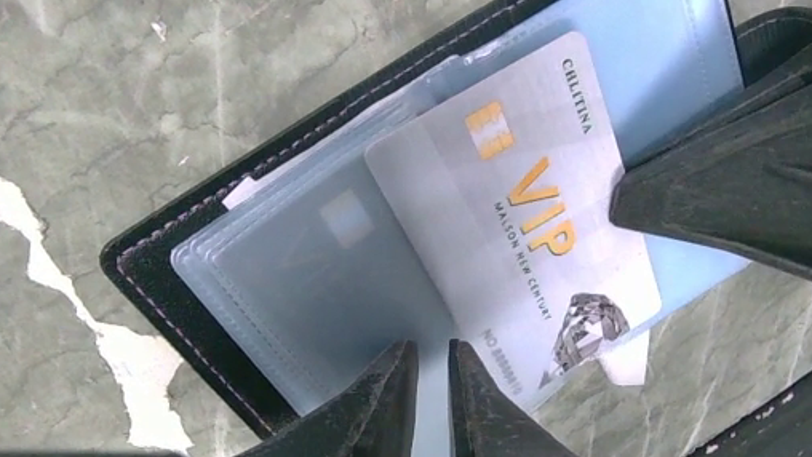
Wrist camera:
To place the card holder at pixel (144, 259) at the thin card, which direction across the image would it travel, left or right?
A. right
B. left
A
Which way in the image, up or down, should the robot move the card holder at pixel (144, 259) to put it at the thin card?
A. up
B. down
A
The gripper's maximum opening is 30 millimeters. Is the thin card narrow enough to go between the fingers?
A. No
B. Yes
A
